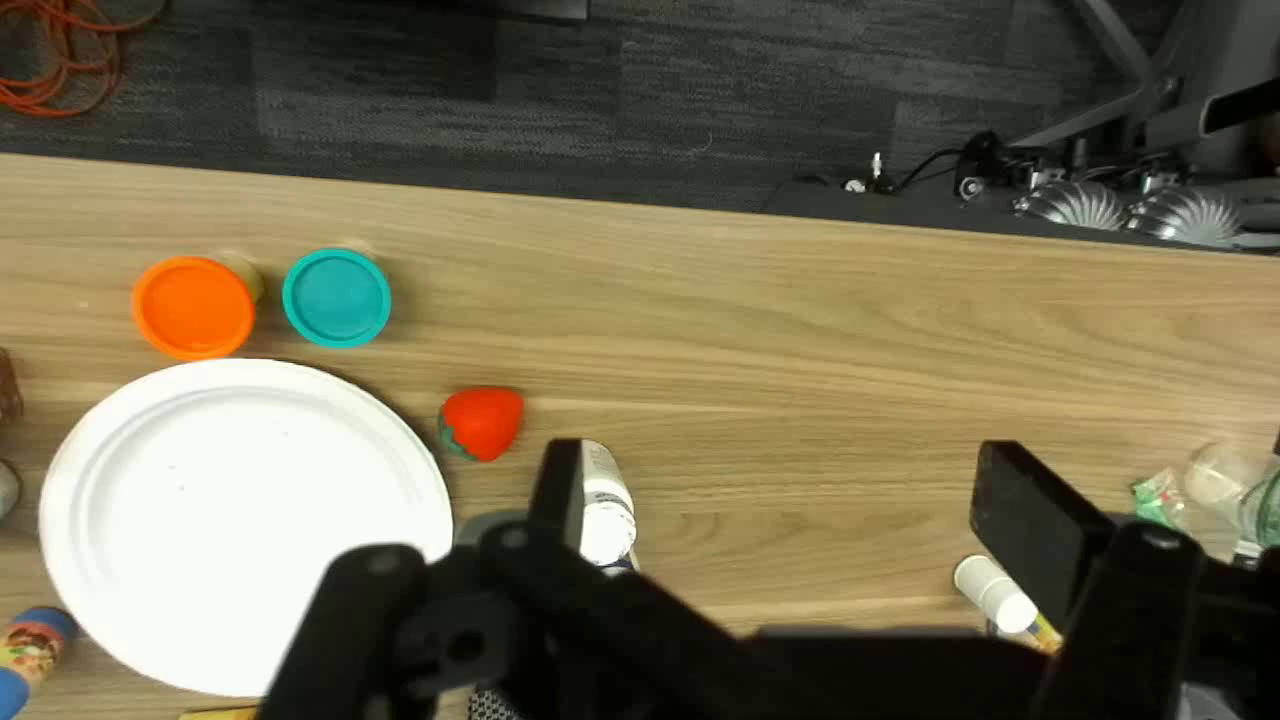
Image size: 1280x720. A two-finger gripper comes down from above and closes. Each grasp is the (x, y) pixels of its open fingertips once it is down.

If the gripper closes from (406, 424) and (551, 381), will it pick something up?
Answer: Yes

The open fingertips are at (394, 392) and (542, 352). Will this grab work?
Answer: No

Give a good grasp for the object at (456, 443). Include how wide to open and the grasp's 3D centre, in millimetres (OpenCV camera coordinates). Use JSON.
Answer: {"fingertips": [[422, 414], [539, 413]], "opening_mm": 69, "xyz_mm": [-98, 30, 444]}

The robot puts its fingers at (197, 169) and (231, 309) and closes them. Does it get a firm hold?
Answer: No

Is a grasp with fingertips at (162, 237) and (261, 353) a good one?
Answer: Yes

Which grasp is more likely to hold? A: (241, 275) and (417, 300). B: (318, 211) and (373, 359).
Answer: B

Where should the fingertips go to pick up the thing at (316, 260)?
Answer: [[288, 243], [402, 330]]

